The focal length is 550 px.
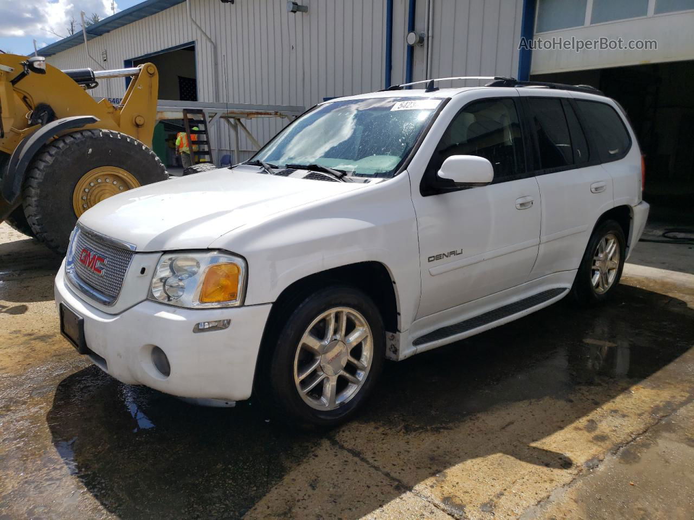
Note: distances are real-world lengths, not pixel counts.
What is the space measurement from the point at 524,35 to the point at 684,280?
473 centimetres

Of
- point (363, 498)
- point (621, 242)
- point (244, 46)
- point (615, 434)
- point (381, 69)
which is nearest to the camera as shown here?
point (363, 498)

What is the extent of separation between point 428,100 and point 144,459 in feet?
8.67

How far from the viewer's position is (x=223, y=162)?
1612 centimetres

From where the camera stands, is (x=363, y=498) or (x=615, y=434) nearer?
(x=363, y=498)

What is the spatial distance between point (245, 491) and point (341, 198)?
1468 mm

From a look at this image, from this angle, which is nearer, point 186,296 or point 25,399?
point 186,296

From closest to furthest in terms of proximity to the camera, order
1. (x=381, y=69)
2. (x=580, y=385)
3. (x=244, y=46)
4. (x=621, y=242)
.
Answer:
(x=580, y=385) → (x=621, y=242) → (x=381, y=69) → (x=244, y=46)

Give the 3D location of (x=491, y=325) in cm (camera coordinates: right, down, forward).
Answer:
(93, 43, 358)

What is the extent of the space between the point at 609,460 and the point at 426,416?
933 millimetres

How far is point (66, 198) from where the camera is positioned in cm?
575

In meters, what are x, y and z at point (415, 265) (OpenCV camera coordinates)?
(0.38, 0.03, 3.07)

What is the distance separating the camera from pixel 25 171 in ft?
18.2

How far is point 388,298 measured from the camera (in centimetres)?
312

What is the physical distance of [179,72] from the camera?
83.3ft

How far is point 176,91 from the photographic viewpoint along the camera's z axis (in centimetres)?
2592

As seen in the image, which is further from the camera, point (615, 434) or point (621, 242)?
point (621, 242)

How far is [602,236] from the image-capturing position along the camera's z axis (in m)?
4.63

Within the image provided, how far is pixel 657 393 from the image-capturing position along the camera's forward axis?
3.42m

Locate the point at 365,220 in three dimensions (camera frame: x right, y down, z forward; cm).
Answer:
(10, -20, 288)

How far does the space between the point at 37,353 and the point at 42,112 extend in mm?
3449

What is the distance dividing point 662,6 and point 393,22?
496 centimetres

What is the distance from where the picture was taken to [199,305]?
2.44 meters
